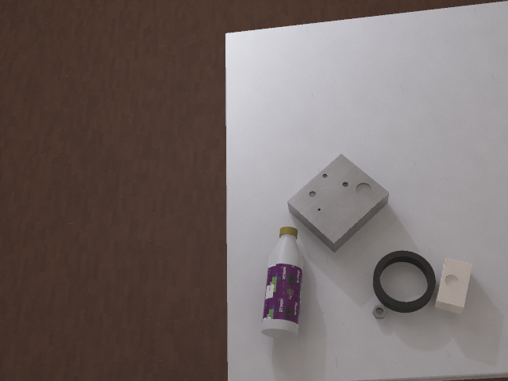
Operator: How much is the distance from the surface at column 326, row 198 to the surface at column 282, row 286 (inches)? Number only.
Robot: 6.9
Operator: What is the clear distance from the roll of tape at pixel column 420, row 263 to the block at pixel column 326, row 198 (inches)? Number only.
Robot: 2.7
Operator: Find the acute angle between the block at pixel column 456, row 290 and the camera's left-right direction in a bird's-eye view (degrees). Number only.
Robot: 71
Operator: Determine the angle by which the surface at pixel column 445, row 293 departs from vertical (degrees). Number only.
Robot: 90
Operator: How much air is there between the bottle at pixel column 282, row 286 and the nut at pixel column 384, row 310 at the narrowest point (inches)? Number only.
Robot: 4.5
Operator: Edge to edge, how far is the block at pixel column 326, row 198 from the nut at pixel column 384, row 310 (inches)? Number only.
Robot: 4.5
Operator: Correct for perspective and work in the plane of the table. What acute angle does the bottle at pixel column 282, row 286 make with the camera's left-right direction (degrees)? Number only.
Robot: 84
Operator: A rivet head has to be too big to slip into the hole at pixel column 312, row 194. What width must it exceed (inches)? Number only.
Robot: 0.5
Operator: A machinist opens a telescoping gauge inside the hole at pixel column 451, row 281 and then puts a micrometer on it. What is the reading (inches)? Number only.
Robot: 0.8
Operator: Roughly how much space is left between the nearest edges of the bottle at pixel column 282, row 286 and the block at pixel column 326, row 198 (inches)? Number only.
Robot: 0.9
